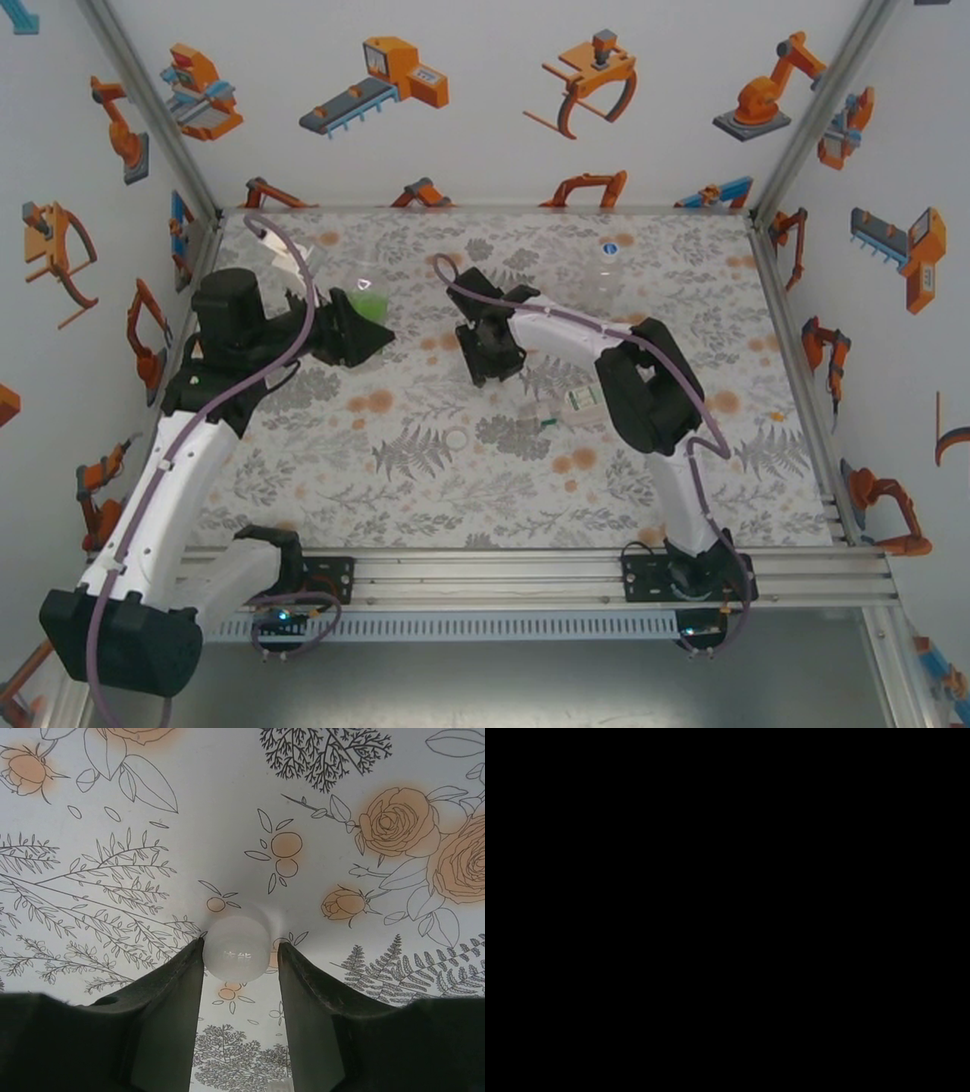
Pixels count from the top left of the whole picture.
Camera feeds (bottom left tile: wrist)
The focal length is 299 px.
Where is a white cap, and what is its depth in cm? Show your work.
Location: (235, 948)
Edge pixels: (235, 982), (239, 915)
Size in the image = √((239 - 235)² + (982 - 915)²) = 67 px
Real size ≈ 3.2 cm
Distance from the camera = focal length · real size / size in the image = 299 · 3.2 / 67 = 14.3 cm
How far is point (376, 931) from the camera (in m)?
0.141
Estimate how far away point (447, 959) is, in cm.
14.8
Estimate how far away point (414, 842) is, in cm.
11.9
